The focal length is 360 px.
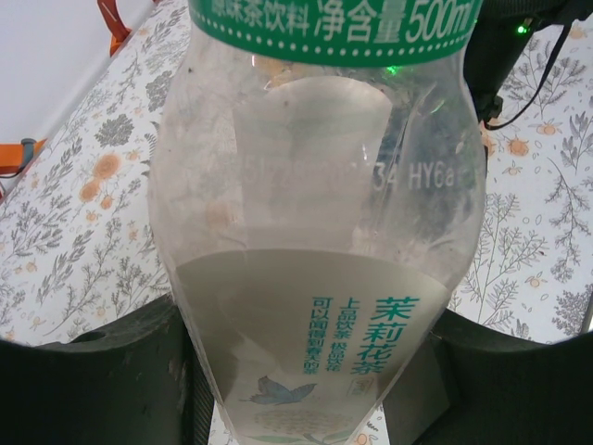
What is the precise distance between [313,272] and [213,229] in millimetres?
19

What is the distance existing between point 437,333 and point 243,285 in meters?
0.044

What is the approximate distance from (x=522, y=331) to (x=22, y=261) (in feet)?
1.928

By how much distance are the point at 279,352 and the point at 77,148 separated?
0.573 metres

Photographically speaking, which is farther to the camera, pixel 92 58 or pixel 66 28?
pixel 92 58

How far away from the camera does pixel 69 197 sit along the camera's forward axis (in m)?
0.502

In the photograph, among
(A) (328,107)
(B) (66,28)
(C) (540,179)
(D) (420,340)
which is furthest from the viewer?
(B) (66,28)

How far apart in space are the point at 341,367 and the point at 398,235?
3.5 cm

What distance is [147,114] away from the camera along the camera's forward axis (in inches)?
20.74

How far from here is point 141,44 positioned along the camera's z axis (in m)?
0.592

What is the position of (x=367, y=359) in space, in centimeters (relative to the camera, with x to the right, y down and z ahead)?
(1.6, 3.0, 7.9)

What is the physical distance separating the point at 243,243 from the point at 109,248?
452 mm

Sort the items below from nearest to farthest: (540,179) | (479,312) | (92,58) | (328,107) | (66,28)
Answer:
(328,107)
(479,312)
(540,179)
(66,28)
(92,58)

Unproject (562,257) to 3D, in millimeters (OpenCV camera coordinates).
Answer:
(254, 32, 338)

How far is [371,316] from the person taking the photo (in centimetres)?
6.9

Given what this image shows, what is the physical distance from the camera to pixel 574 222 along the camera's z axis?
1.140ft

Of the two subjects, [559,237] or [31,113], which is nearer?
[559,237]

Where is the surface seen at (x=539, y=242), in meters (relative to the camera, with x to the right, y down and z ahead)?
(0.239, 0.019, 0.348)

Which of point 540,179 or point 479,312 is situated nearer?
point 479,312

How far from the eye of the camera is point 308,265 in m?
0.061

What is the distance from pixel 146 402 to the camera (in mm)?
69

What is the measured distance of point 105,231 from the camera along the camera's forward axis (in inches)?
18.34

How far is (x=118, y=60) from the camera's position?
59.0 cm
